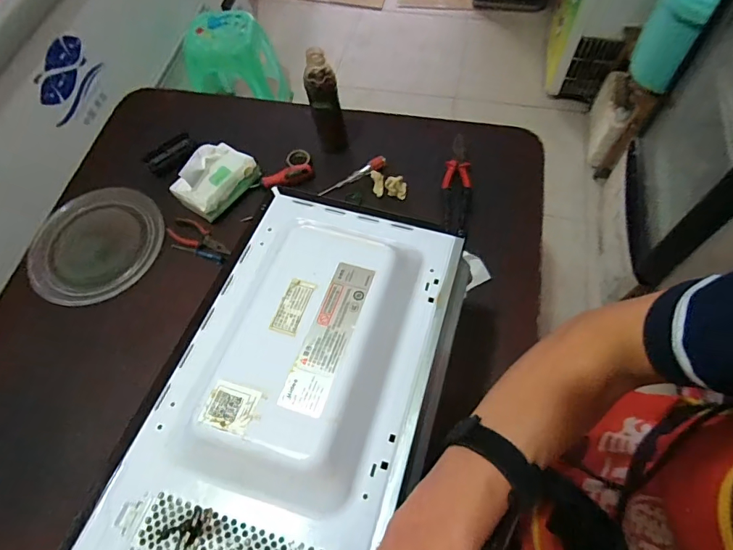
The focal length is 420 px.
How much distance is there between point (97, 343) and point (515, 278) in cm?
76.9

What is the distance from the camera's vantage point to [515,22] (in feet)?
7.162

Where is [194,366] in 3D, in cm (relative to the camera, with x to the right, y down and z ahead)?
(-15.5, 8.4, 39.7)

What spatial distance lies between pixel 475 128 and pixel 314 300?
2.152 ft

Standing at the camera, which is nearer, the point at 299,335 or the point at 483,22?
the point at 299,335

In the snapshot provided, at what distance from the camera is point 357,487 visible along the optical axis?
1.111 feet

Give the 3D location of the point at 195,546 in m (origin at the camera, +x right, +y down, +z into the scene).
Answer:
(-0.129, 0.206, 0.331)

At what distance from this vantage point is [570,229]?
164.7cm

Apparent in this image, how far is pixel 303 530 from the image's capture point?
329 millimetres

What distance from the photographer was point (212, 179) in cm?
81.0

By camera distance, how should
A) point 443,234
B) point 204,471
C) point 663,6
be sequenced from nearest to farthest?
point 204,471 → point 443,234 → point 663,6

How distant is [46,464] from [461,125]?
97.6cm

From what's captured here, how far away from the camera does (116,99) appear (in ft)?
4.935

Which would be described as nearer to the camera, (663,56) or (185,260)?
(185,260)

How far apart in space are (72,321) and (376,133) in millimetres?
694

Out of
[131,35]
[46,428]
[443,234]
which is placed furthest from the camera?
[131,35]

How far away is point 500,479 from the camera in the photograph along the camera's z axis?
27.0cm

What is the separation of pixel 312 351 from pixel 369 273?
3.59 inches

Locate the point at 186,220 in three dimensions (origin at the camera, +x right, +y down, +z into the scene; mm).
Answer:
(-347, -105, 848)

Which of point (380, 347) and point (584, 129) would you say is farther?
point (584, 129)

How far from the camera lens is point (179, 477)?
356 millimetres

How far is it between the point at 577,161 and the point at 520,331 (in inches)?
53.18

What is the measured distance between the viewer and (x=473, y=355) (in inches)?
25.66
